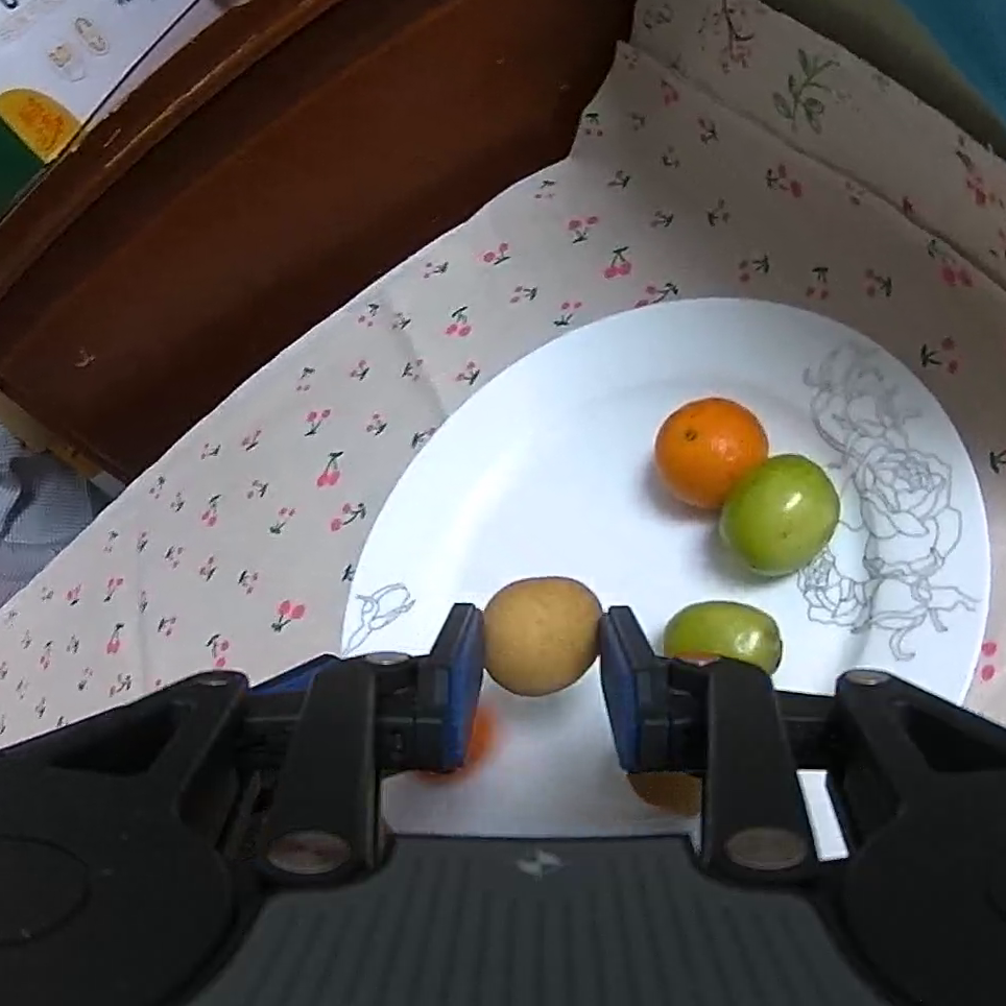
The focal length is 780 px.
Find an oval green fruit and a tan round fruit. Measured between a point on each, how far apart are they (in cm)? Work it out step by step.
Oval green fruit: pixel (782, 513), depth ≈ 19.3 cm
Tan round fruit: pixel (537, 622), depth ≈ 14.7 cm
Difference across the image ≈ 6.5 cm
Depth difference = 19.3 - 14.7 = 4.6 cm
Straight-line distance = sqrt(difference across the image^2 + depth difference^2) = sqrt(6.5^2 + 4.6^2) = 8.0 cm
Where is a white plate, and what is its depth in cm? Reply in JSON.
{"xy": [537, 480], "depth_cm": 27.3}
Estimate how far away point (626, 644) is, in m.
0.123
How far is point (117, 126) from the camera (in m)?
0.311
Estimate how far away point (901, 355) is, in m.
0.228
